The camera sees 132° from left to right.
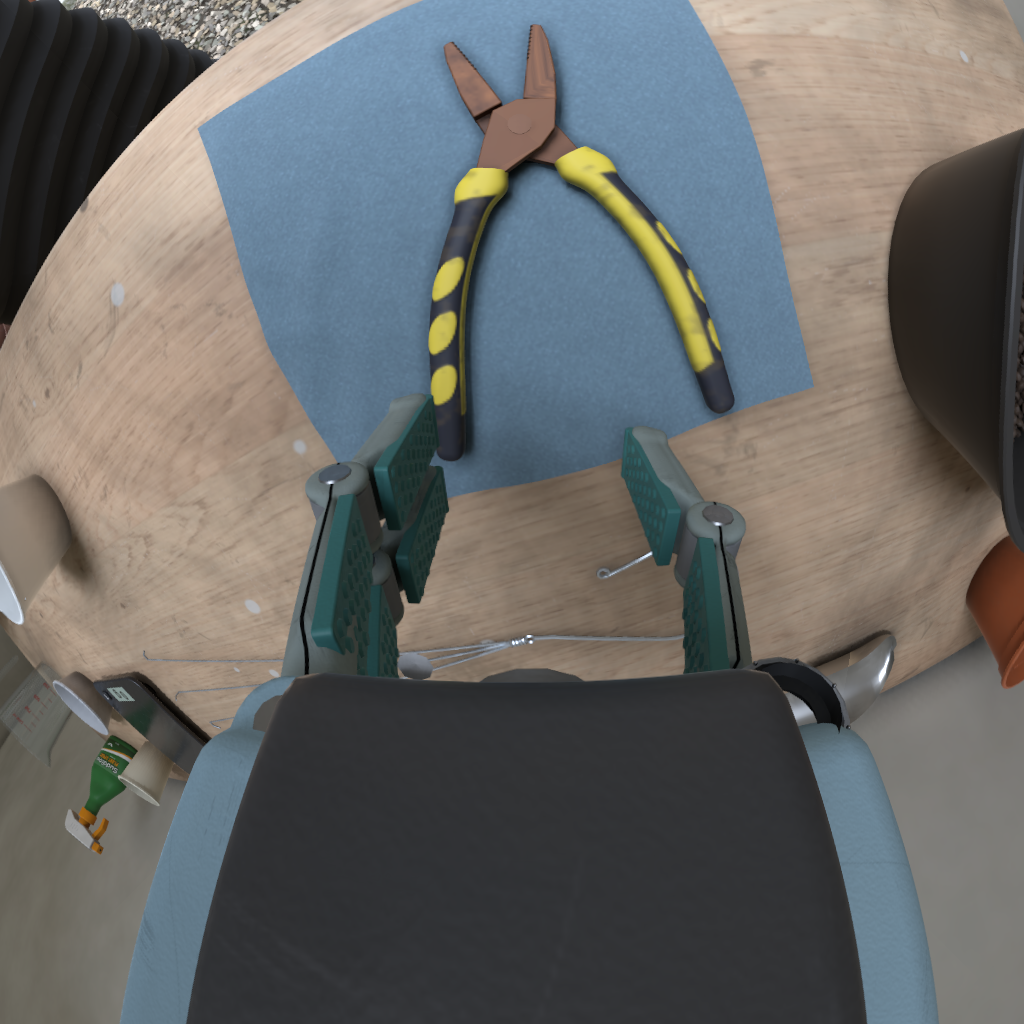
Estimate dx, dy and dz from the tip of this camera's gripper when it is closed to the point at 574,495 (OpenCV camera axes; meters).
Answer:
(0.025, 0.002, 0.086)

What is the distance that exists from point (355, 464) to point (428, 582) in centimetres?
16.4

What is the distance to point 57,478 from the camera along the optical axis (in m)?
0.23

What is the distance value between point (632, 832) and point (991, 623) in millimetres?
435

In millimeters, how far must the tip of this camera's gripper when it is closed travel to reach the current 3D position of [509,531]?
101

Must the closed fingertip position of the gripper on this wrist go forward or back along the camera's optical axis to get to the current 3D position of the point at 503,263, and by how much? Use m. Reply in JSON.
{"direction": "forward", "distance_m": 0.032}

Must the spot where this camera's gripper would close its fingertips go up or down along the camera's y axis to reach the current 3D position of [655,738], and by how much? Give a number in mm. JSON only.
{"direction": "down", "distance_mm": 22}

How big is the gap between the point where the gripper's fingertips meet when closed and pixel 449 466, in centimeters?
8.9

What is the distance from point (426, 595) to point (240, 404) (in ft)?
0.50

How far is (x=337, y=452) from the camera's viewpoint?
0.21 meters

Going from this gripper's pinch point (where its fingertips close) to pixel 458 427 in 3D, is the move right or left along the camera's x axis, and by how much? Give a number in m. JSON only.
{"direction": "left", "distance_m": 0.029}

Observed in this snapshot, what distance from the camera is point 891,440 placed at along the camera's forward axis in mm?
188

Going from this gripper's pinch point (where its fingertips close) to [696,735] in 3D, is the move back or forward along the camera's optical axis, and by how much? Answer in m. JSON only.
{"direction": "back", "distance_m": 0.113}

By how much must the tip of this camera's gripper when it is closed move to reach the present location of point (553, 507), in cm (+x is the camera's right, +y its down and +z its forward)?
(1.5, 0.8, 9.0)

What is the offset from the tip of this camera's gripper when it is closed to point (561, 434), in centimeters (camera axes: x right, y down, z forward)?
(1.7, -2.5, 6.9)

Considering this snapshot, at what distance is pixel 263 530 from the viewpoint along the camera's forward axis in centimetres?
24.1

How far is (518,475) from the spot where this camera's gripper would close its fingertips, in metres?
0.08

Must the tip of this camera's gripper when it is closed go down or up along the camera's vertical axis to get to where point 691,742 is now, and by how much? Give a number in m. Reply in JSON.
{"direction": "down", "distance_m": 0.022}

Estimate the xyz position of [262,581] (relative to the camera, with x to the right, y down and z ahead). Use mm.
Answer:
(-167, 46, 262)

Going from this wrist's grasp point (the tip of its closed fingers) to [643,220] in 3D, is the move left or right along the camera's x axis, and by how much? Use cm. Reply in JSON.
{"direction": "right", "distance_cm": 4.4}
